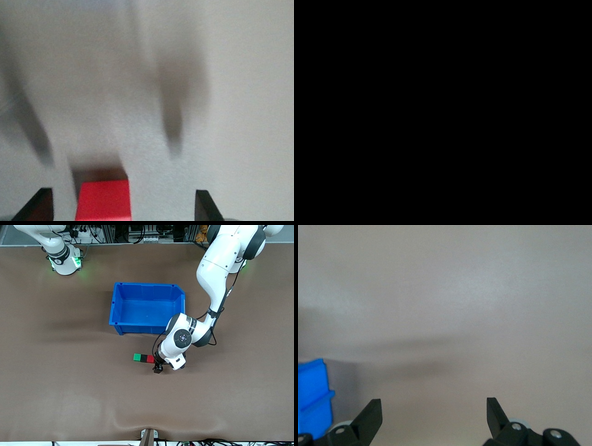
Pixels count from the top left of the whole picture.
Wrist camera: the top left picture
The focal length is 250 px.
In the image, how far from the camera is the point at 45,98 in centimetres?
15.0

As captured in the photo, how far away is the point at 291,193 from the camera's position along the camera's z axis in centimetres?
19.7

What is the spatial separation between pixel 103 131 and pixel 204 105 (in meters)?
0.068

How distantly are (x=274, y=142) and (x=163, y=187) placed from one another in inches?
3.40

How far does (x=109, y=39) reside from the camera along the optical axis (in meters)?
0.141

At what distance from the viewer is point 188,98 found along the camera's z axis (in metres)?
0.158

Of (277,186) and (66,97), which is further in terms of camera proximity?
(277,186)

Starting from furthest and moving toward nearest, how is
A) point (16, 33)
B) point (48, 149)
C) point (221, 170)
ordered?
point (221, 170), point (48, 149), point (16, 33)

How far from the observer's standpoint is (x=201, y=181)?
186 mm

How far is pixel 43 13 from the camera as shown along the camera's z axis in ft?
0.434

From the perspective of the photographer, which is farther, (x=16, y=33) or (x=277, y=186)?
(x=277, y=186)

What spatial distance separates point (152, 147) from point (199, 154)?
0.115ft

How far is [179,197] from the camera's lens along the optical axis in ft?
0.622

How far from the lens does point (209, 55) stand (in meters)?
0.148

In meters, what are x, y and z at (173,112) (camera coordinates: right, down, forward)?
(0.017, 0.001, 0.161)

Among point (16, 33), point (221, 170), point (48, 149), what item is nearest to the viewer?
point (16, 33)

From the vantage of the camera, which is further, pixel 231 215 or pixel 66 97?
pixel 231 215

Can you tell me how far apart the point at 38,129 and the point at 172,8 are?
111 mm

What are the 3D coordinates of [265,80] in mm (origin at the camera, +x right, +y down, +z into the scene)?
(75, -19, 157)

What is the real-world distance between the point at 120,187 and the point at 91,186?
0.064 ft

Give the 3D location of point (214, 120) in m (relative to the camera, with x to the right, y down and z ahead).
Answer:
(0.046, 0.007, 0.166)

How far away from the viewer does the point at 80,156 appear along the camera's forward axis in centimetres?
16.6

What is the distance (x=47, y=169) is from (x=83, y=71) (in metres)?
0.074
